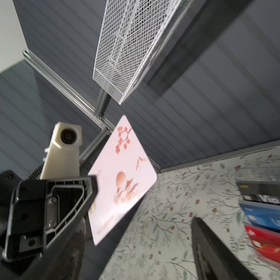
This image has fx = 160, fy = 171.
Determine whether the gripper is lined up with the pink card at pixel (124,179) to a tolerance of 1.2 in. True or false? True.
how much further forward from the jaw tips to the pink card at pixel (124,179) 20 mm.
